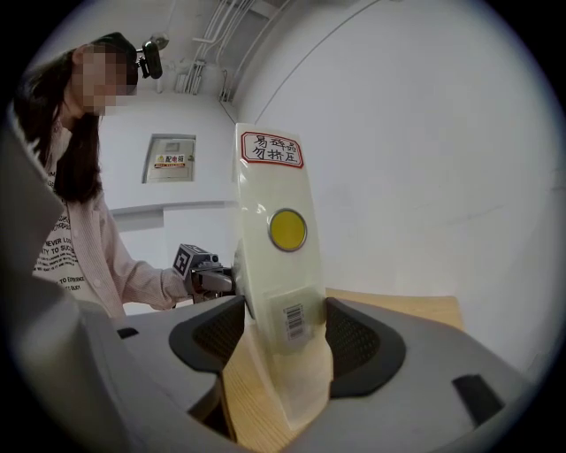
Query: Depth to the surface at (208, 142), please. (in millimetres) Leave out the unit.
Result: 1085
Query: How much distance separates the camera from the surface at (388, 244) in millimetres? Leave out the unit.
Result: 399
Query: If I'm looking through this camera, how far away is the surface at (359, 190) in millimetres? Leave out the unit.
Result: 464
